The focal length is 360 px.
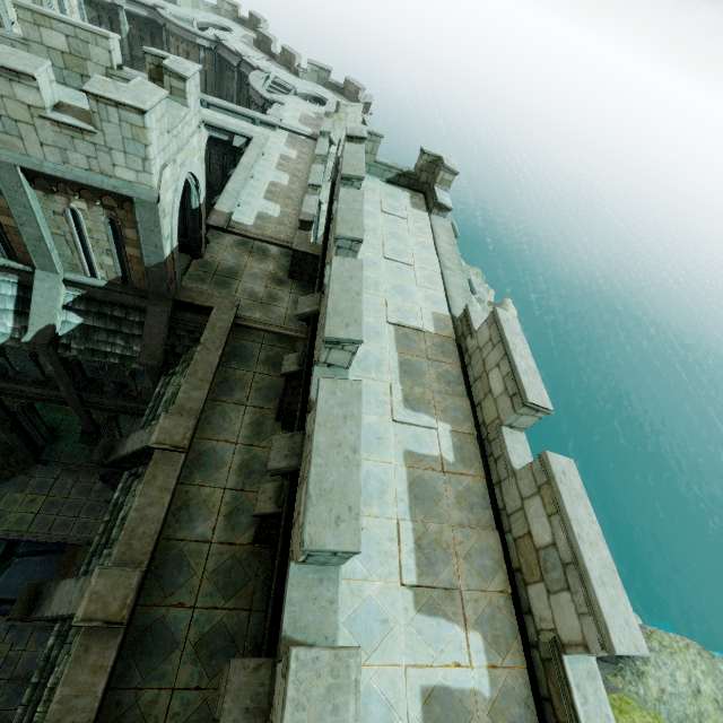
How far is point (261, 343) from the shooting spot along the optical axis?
507 inches

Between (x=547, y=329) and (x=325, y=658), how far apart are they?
218 ft

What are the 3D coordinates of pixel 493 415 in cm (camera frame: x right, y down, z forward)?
(247, 101, 679)

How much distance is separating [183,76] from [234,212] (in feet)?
26.3

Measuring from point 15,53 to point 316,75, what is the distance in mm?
32485

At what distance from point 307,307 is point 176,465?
5.13 m

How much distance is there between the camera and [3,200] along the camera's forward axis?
9664mm

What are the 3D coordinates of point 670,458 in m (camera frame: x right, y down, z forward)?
(42.33, 13.23, 49.53)

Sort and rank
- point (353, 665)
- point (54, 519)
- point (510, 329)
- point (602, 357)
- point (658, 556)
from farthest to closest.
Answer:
point (602, 357) > point (658, 556) > point (54, 519) > point (510, 329) > point (353, 665)

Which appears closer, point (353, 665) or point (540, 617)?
point (353, 665)

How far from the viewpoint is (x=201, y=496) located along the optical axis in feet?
30.2

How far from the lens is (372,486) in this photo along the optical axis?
571 cm

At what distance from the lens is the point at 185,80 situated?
975 cm

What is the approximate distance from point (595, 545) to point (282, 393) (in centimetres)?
758

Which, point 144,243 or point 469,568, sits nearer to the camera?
point 469,568

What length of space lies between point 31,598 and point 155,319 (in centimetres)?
769

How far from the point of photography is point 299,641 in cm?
384

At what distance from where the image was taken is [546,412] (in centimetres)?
618

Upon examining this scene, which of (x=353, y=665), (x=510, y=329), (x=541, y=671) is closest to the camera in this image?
(x=353, y=665)

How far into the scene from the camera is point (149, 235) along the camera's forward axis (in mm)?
10133

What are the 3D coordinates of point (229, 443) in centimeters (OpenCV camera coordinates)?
(-375, 233, 1029)

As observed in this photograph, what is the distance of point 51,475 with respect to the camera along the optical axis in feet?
56.8

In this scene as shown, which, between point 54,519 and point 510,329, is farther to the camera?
point 54,519
